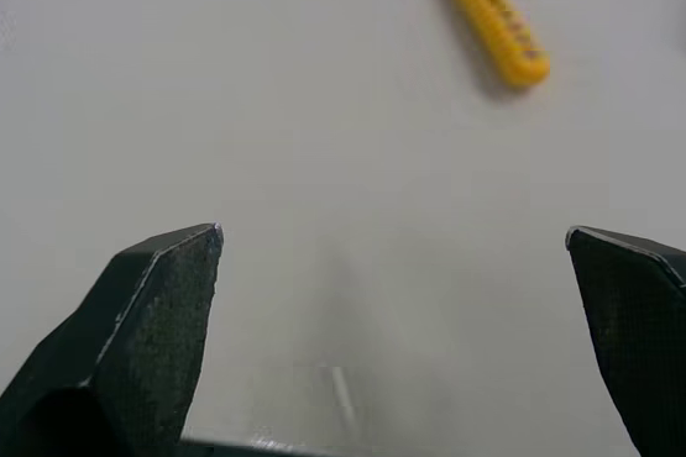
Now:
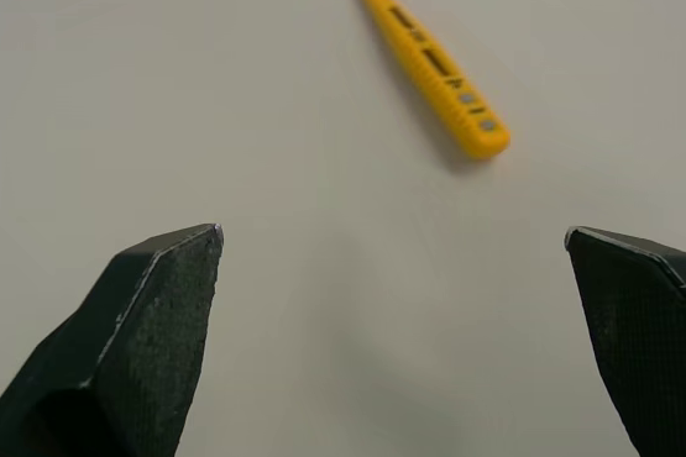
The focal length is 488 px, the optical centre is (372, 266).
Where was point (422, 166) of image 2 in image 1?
[461, 86]
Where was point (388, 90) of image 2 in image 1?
[438, 18]
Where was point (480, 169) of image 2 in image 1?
[517, 95]
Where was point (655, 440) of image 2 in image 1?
on the gripper
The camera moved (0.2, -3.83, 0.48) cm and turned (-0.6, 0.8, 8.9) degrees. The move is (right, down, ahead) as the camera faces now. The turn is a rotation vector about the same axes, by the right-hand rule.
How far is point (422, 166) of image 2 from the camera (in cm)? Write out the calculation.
Same point in image 1: (461, 86)
Lens distortion: small
With the camera's turn undone = (461, 86) rotated by (0.6, -0.8, -8.9) degrees = (425, 69)
Disparity in y = 69 - 166 = -97 px
Pixels from centre = 69 - 266 = -197 px
Depth = (focal length * move down - pixels from centre * move ahead) / disparity = (488 * (-3.83) - (-197) * 0.48) / (-97) = (-1869.04 - (-94.56)) / (-97) = -1774.48 / (-97) = 18.3 cm
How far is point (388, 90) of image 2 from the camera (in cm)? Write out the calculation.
Same point in image 1: (438, 18)
Lens distortion: small
With the camera's turn undone = (438, 18) rotated by (0.6, -0.8, -8.9) degrees = (392, 5)
Disparity in y = 5 - 90 = -85 px
Pixels from centre = 5 - 266 = -261 px
Depth = (focal length * move down - pixels from centre * move ahead) / disparity = (488 * (-3.83) - (-261) * 0.48) / (-85) = (-1869.04 - (-125.28)) / (-85) = -1743.76 / (-85) = 20.5 cm
